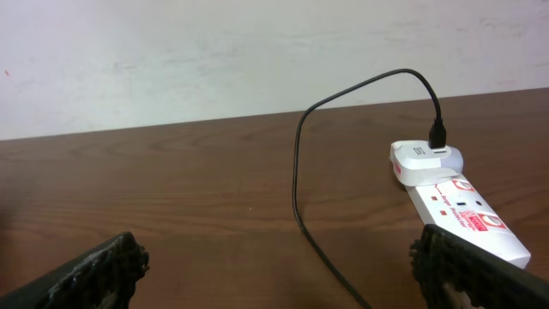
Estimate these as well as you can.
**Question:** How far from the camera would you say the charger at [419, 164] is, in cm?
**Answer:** The depth is 30.9 cm.

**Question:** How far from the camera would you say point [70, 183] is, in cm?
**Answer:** The depth is 49.8 cm.

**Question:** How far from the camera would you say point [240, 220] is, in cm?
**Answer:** The depth is 34.8 cm.

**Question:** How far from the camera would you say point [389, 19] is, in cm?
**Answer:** The depth is 51.4 cm.

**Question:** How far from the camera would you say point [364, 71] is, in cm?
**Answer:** The depth is 56.8 cm.

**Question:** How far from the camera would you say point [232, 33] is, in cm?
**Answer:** The depth is 54.6 cm.

